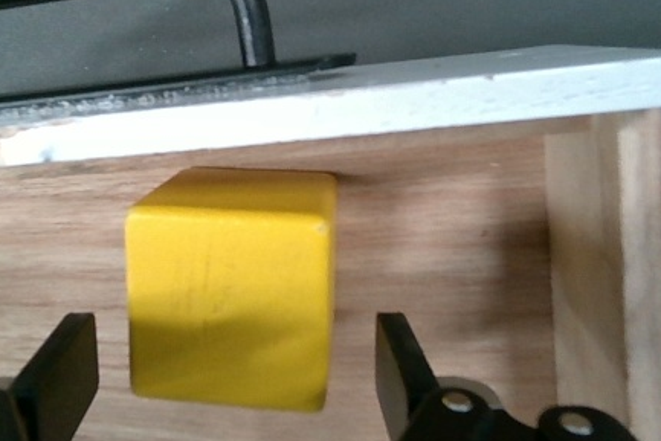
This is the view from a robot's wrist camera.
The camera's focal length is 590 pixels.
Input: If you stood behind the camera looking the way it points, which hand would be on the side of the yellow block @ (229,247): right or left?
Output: left
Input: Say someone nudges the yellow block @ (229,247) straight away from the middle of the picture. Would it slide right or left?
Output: left
